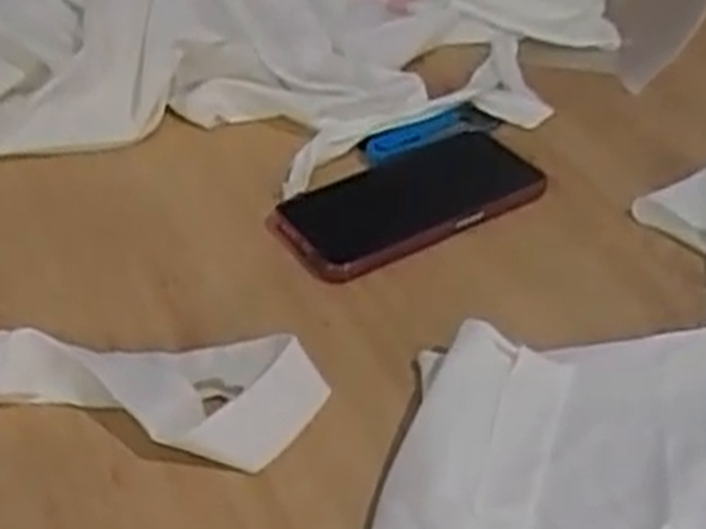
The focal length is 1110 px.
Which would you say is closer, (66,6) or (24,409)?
(24,409)

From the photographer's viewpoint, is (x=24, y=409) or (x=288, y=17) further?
(x=288, y=17)

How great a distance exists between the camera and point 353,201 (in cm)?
70.8

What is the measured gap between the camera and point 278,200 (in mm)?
717

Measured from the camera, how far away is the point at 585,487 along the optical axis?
53.8cm

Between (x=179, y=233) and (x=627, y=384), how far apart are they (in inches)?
11.21

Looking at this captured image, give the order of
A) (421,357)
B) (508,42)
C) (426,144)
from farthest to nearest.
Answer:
(508,42)
(426,144)
(421,357)

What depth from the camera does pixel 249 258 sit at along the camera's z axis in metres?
0.67

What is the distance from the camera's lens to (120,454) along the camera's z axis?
0.56m

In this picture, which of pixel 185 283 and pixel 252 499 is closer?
pixel 252 499

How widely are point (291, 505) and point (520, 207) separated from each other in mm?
265

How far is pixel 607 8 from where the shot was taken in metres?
0.91

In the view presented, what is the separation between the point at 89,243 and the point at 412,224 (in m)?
0.21

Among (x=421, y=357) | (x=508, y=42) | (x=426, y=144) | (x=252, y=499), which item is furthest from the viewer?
(x=508, y=42)

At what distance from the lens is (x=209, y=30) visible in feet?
2.48

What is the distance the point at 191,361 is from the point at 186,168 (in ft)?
0.67

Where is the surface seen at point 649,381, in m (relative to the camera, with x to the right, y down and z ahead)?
(0.152, 0.060, 0.582)

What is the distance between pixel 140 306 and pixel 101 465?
12.0 cm

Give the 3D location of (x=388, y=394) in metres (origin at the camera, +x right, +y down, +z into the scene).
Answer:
(0.019, 0.069, 0.591)

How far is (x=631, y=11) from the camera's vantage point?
36.10 inches

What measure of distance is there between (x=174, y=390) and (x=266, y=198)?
188mm

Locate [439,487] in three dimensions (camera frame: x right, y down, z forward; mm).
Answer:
(41, 106, 524)

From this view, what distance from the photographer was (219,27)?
76.1 centimetres
